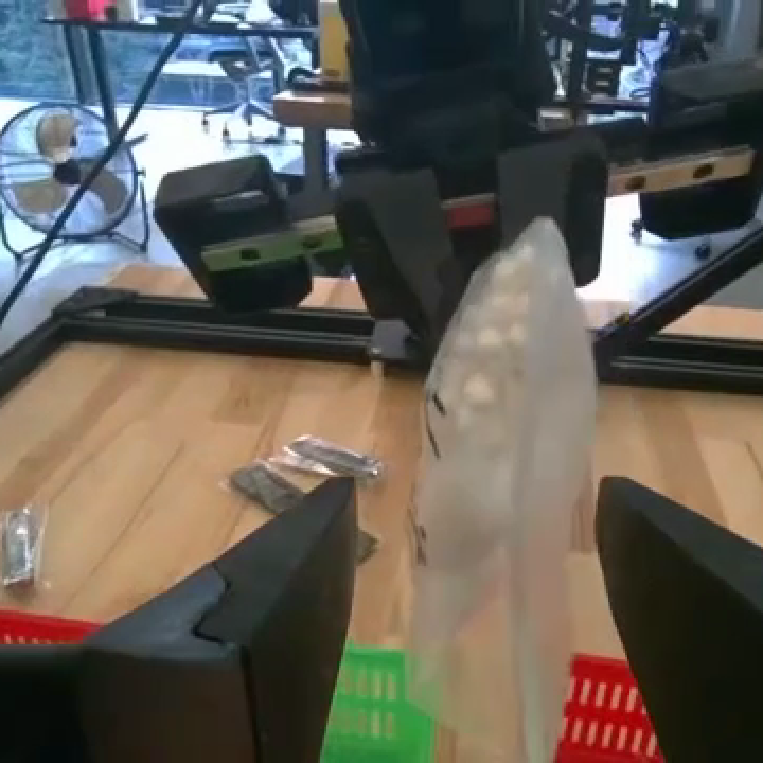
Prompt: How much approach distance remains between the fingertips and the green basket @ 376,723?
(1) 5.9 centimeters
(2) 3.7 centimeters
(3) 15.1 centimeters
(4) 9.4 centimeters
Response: (3) 15.1 centimeters

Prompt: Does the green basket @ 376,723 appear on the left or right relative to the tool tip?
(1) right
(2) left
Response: (2) left

